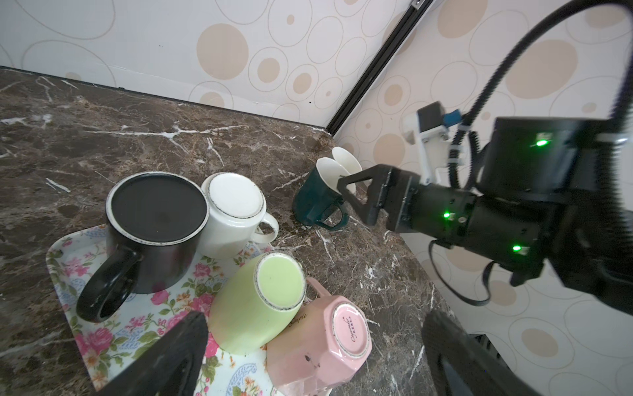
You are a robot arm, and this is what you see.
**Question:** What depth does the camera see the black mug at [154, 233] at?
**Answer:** 18.7 cm.

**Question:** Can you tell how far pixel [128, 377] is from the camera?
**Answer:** 6.2 cm.

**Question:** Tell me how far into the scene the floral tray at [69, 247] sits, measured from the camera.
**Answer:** 22.1 cm.

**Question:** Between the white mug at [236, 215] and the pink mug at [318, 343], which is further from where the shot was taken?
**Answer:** The white mug.

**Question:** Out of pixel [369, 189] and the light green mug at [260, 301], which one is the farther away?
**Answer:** Pixel [369, 189].

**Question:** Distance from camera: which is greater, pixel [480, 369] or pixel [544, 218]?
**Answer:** Pixel [544, 218].

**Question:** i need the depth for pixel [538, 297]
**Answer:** 49.5 cm.

